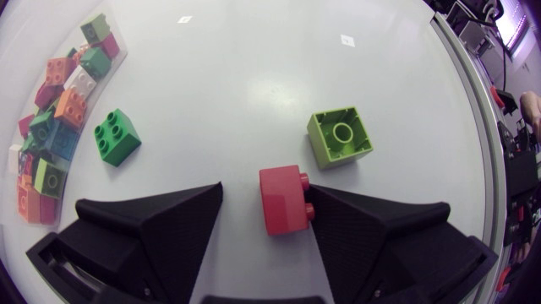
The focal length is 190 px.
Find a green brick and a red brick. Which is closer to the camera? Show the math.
Green brick: pixel (117, 138), depth ≈ 10.9 cm
Red brick: pixel (283, 198), depth ≈ 8.4 cm
Comparison: 8.4 < 10.9
Closer: red brick
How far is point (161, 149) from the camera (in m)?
0.126
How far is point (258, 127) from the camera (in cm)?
13.3
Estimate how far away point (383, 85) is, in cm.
15.1
